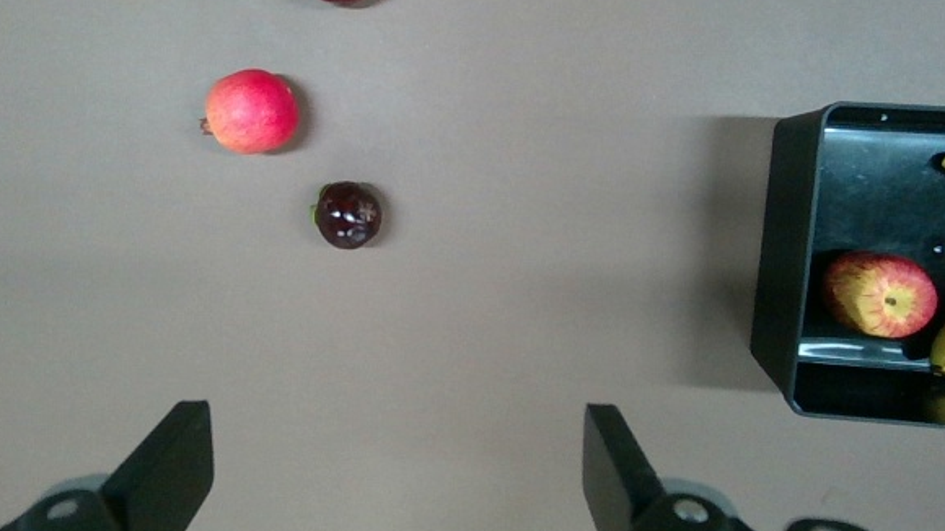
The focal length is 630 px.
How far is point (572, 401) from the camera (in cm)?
60.6
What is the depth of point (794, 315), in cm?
48.3
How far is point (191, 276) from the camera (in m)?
0.631
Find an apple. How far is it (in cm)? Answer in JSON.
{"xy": [880, 294], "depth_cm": 50.2}
